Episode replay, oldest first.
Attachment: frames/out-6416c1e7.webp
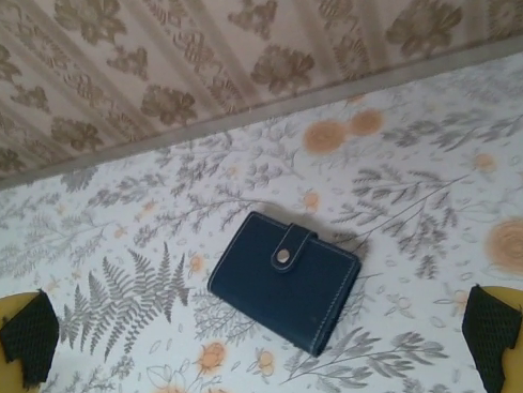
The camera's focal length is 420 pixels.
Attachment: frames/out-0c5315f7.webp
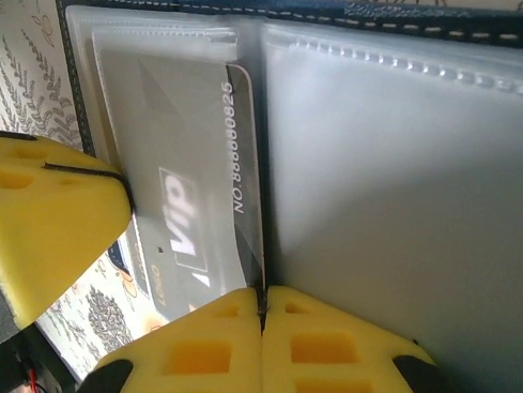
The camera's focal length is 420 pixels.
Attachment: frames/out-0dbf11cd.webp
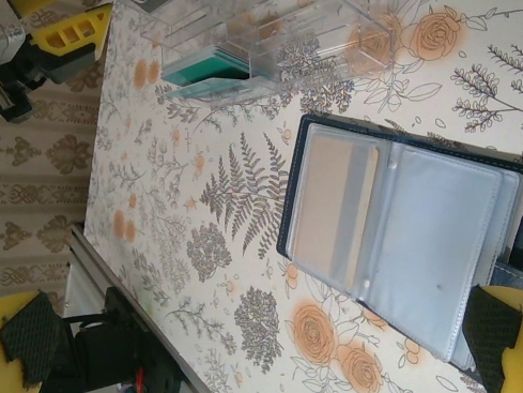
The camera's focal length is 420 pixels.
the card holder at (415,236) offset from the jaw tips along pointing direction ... 0.108 meters
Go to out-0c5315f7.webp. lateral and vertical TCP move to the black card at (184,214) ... 0.019 meters to the left, 0.013 meters up
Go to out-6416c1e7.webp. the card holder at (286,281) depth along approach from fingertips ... 0.170 meters
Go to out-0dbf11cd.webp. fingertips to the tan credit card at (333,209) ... 0.176 meters
